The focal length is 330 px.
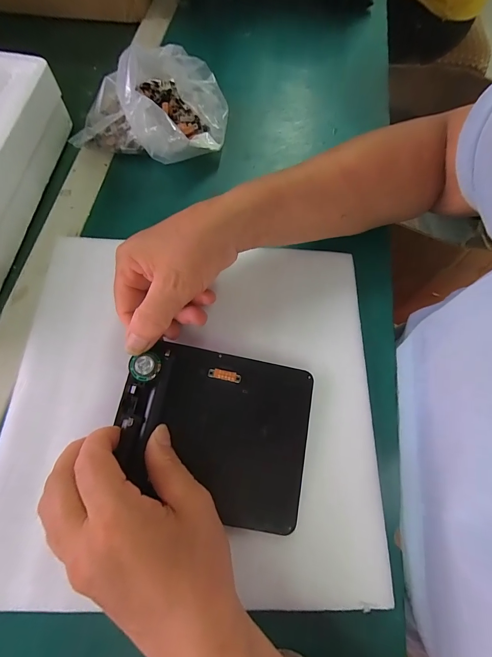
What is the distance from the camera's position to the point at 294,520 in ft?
0.723

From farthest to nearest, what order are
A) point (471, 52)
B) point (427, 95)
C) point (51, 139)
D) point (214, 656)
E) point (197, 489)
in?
1. point (471, 52)
2. point (427, 95)
3. point (51, 139)
4. point (197, 489)
5. point (214, 656)

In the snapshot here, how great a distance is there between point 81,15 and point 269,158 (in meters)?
0.352

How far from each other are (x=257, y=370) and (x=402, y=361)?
12.6 cm

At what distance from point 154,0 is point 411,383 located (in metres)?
0.630

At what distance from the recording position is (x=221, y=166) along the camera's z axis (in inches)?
13.99

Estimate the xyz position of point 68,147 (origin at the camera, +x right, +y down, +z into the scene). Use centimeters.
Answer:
(-19.1, -19.4, 35.3)

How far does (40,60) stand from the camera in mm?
316

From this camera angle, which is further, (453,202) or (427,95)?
(427,95)

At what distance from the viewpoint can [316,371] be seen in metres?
0.253

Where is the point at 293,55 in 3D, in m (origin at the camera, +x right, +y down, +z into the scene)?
(0.065, -0.373, 0.449)

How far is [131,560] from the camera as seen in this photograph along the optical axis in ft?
0.494

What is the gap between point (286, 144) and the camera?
0.373 meters

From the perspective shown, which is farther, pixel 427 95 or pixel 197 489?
pixel 427 95

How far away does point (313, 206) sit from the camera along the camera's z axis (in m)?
0.245

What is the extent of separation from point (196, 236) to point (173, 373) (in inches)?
3.74

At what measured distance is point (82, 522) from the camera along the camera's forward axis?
0.160 m

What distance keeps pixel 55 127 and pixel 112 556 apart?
1.314ft

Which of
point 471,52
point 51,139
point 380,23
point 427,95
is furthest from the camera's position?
point 471,52

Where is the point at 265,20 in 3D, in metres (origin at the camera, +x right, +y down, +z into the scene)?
(0.028, -0.449, 0.479)

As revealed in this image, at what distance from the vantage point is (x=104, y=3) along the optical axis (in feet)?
1.419

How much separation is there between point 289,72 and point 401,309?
1.377ft

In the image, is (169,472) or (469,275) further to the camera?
(469,275)
